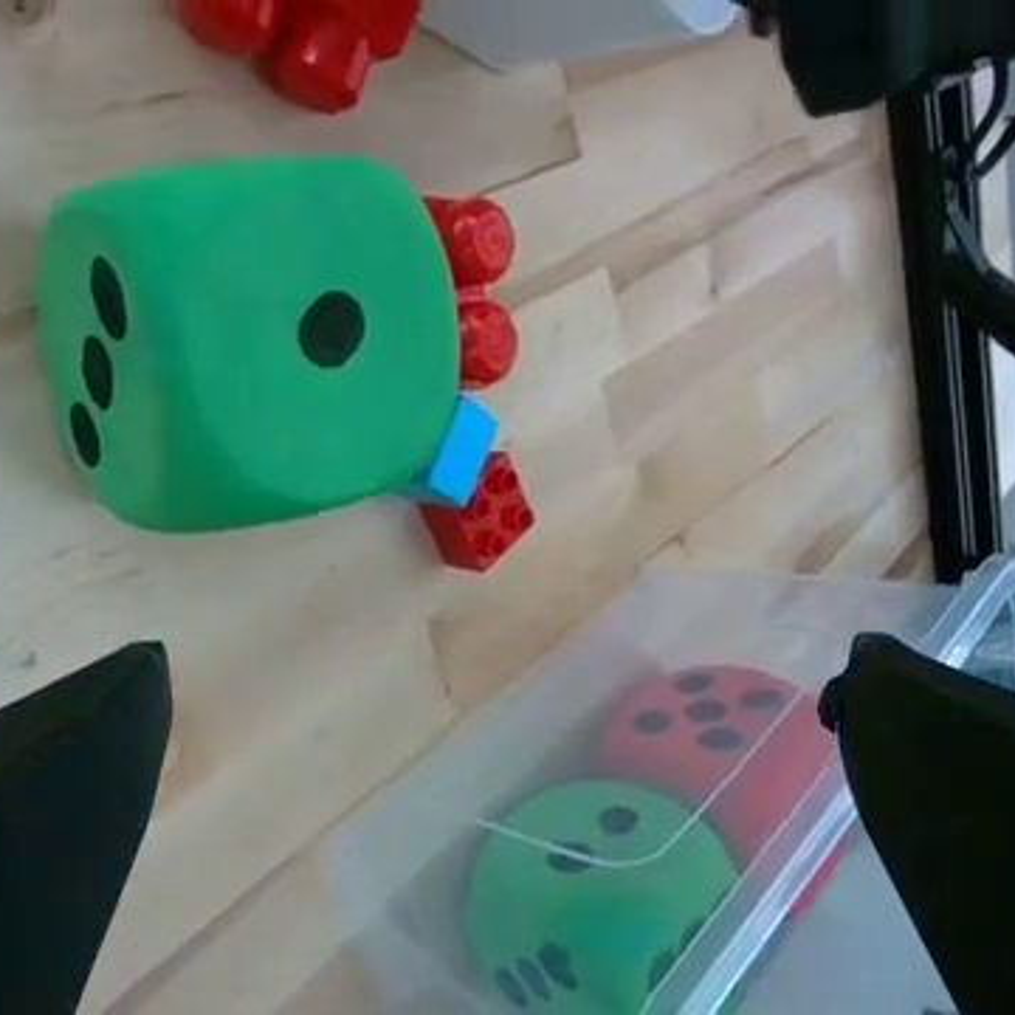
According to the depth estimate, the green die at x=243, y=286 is 188 mm from the camera.
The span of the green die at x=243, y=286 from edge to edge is 102 mm.
